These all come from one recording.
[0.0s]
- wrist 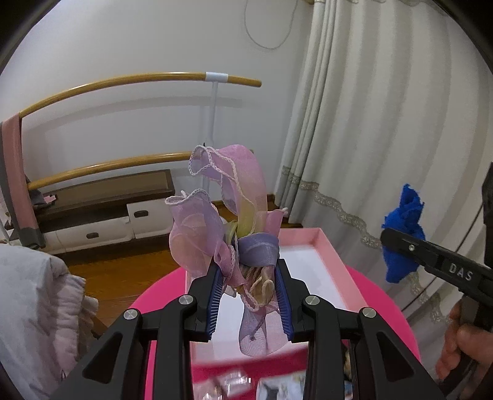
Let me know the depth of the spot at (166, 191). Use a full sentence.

Relative to the camera, the spot at (166, 191) sits at a depth of 129.0 cm.

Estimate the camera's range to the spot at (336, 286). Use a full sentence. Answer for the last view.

The spot at (336, 286) sits 37.8 cm from the camera.

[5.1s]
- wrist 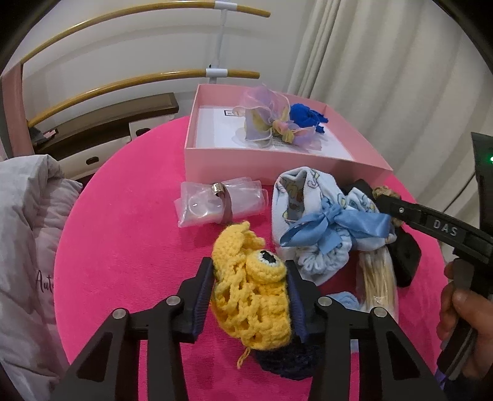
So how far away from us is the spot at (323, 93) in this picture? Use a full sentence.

Measured from the camera, the spot at (323, 93) is 129.8 cm away.

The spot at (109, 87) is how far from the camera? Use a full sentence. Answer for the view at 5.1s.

The range from the camera to the spot at (109, 87) is 79.6 cm.

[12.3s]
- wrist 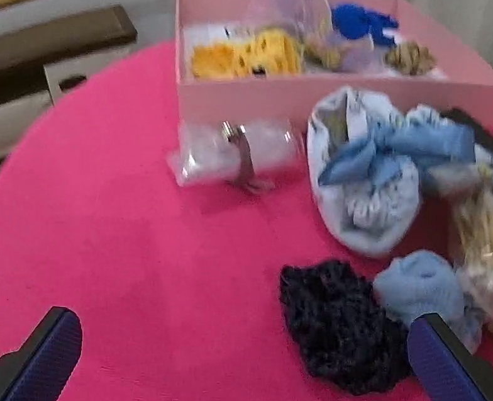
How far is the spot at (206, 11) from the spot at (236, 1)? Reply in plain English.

Straight-line distance, the spot at (206, 11) to the spot at (236, 1): 4.3 cm.

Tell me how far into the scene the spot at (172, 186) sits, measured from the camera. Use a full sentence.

Looking through the camera, the spot at (172, 186) is about 30.6 cm away.

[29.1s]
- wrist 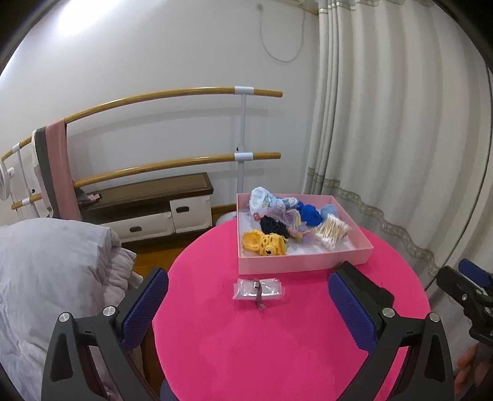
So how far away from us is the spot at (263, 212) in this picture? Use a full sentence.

In camera coordinates, the spot at (263, 212) has a depth of 47.8 cm.

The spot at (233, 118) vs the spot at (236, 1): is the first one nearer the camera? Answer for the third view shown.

yes

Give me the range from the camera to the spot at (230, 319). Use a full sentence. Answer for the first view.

Along the camera's viewing axis, the spot at (230, 319) is 30.9 cm out.

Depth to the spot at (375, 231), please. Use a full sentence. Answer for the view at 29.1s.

The spot at (375, 231) lies at roughly 120.7 cm from the camera.

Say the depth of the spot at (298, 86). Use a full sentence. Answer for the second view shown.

The spot at (298, 86) lies at roughly 155.3 cm from the camera.

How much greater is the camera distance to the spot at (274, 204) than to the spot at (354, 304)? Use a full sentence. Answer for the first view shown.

The extra depth of the spot at (274, 204) over the spot at (354, 304) is 180.1 cm.

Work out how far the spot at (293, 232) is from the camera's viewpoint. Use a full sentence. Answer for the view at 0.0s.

The spot at (293, 232) lies at roughly 47.4 cm from the camera.

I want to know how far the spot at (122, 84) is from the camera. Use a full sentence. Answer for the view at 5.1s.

The camera is separated from the spot at (122, 84) by 82.6 cm.

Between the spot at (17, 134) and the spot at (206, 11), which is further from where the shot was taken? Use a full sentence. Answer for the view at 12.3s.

Comparing the spot at (17, 134) and the spot at (206, 11), the more distant object is the spot at (17, 134).

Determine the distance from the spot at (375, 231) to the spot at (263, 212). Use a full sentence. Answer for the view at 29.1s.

The direct distance between the spot at (375, 231) and the spot at (263, 212) works out to 118.3 cm.

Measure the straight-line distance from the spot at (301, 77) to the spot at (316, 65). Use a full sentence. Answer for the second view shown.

Between the spot at (301, 77) and the spot at (316, 65), the distance is 25.8 cm.

